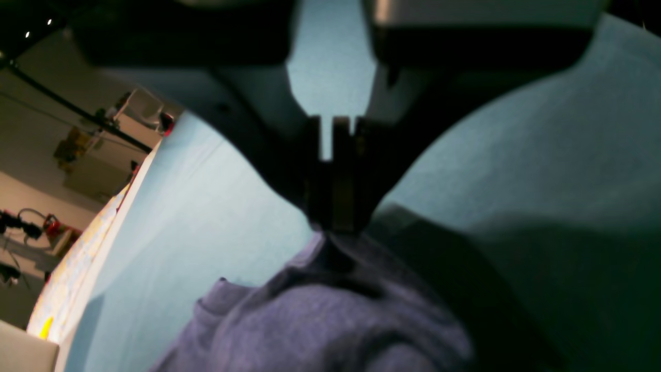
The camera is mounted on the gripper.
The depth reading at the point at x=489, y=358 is 8.9 centimeters.
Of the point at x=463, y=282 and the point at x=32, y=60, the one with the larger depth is the point at x=32, y=60.
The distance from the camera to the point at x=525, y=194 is 10.8 centimeters.
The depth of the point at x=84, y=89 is 363.1 centimeters.
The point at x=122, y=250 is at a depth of 49.1 centimeters.
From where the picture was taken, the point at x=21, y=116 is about 321.6 centimeters away.
